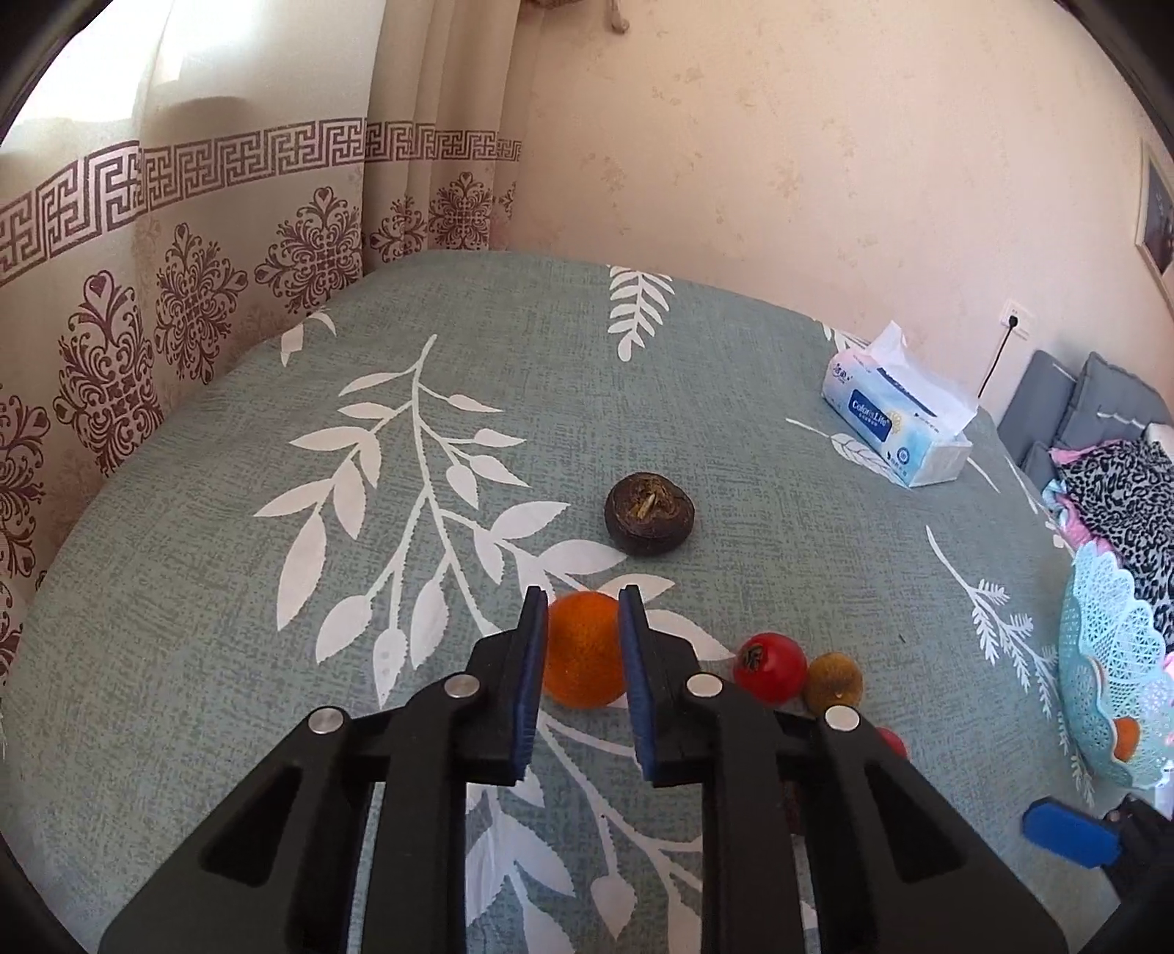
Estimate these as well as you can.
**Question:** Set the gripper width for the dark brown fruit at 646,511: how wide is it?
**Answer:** 4.0 centimeters wide.

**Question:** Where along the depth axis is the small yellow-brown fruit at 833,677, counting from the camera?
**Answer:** Approximately 14.0 centimeters.

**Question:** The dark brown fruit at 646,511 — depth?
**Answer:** I'd say 18.9 centimeters.

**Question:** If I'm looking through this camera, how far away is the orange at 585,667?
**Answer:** Maybe 12.7 centimeters.

